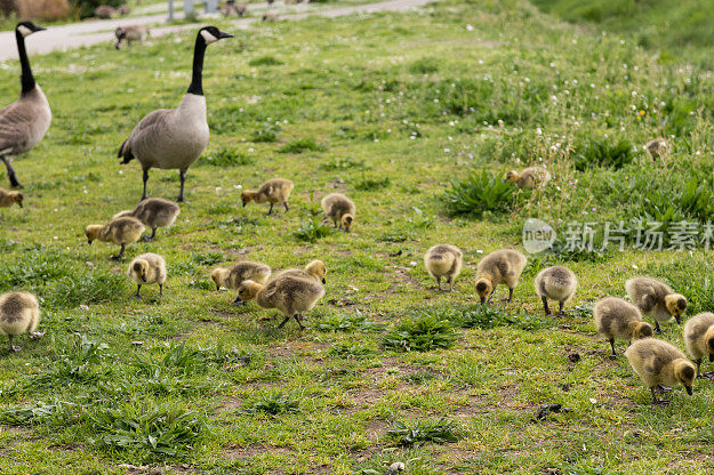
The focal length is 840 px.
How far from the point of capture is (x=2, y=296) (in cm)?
652

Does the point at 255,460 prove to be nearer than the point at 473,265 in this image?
Yes

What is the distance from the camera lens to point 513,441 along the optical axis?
520 cm

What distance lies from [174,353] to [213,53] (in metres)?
21.8

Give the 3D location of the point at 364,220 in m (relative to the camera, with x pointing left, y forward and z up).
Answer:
(-0.09, 10.01, 0.20)

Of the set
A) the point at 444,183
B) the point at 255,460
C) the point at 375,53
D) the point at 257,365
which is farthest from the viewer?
the point at 375,53

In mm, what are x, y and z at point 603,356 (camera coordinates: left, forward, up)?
(-1858, 6403, -900)

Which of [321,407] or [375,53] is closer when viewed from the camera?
[321,407]

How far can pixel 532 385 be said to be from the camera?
5.94 metres

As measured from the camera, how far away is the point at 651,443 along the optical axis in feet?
16.8

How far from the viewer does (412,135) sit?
1395cm

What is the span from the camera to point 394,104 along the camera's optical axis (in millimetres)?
16374

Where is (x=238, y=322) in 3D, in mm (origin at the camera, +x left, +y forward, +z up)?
(1028, 7196, -736)

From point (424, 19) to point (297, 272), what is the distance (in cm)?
2971

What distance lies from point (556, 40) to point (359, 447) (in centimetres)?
2248

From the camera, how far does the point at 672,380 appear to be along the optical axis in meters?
5.49

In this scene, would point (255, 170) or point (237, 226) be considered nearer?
point (237, 226)

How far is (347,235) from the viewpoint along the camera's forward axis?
31.2 feet

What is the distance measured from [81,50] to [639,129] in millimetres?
21219

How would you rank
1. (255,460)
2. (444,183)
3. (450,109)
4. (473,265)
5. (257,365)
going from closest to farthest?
(255,460)
(257,365)
(473,265)
(444,183)
(450,109)

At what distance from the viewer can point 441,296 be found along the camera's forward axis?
25.4 feet

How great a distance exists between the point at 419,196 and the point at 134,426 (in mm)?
6238

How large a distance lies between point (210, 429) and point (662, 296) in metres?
3.61
